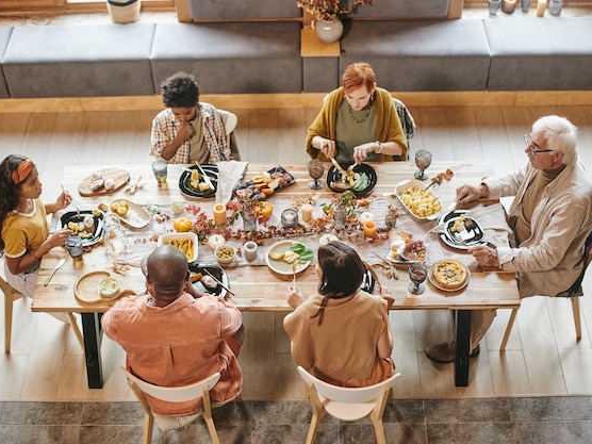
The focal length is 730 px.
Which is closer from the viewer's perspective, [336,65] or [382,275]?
[382,275]

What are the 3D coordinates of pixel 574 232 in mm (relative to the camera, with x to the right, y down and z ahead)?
(1294, 49, 3392)

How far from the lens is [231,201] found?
3.77 metres

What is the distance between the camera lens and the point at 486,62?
535cm

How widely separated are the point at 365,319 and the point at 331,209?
2.99ft

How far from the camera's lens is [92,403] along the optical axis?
12.4 feet

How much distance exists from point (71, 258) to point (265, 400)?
1226 mm

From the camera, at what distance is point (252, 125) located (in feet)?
18.1

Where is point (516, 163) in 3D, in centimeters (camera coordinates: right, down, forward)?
(156, -41, 517)

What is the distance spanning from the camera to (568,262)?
353 centimetres

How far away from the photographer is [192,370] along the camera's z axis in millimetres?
3067

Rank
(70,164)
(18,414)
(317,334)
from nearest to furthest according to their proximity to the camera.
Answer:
1. (317,334)
2. (18,414)
3. (70,164)

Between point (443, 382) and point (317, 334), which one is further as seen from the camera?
point (443, 382)

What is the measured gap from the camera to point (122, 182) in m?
3.87

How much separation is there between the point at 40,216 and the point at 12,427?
1.09 metres

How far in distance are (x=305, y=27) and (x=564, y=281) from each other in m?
2.95

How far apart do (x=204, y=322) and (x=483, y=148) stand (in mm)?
3052

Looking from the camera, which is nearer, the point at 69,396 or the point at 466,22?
the point at 69,396

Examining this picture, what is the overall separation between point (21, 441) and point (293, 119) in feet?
9.90

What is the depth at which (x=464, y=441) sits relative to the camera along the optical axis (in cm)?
359

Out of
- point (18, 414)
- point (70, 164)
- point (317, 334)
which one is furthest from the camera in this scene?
point (70, 164)

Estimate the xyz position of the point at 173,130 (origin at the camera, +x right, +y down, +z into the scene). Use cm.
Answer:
(-71, -53, 417)

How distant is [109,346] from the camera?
3998 mm
